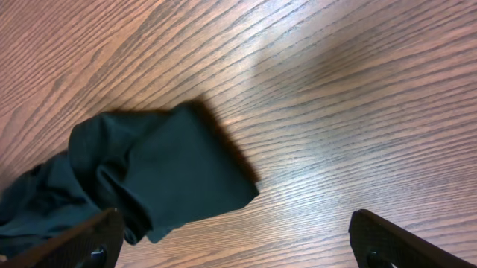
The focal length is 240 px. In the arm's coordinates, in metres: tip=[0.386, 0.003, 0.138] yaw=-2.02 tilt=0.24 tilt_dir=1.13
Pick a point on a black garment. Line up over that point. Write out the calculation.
Black garment: at (147, 164)
Spot straight below the gripper: (275, 106)
Error right in the image ≈ -0.130 m
Error up in the image ≈ -0.071 m
Image right, in the arm's axes = (cos(yaw), sin(yaw)) = (cos(-2.02), sin(-2.02)) = (-0.434, -0.901)
Image up, in the arm's axes = (-sin(yaw), cos(yaw)) = (0.901, -0.434)
Move = error right × image right + error up × image up = -0.130 × (-0.434, -0.901) + (-0.071) × (0.901, -0.434) = (-0.008, 0.148) m
Target = tip + move = (0.386, 0.003) + (-0.008, 0.148) = (0.378, 0.151) m
Distance to move = √((-0.008)² + 0.148²) = 0.148 m
Lined up to begin with (within 0.02 m)? 0.148 ≥ 0.02, so no
